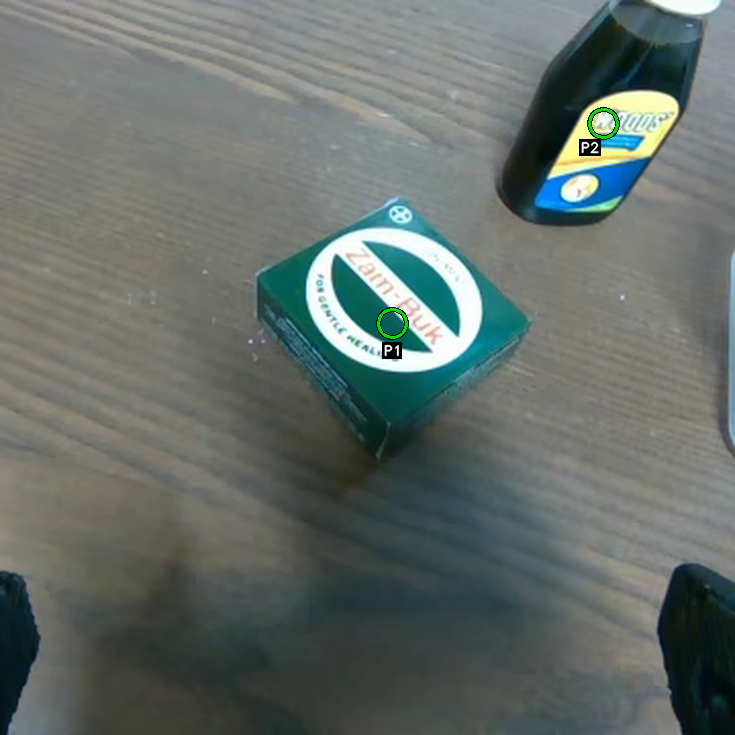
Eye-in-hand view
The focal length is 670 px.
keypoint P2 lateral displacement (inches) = 3.7 to the right
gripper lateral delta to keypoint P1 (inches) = 0.8 to the right
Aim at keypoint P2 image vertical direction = up
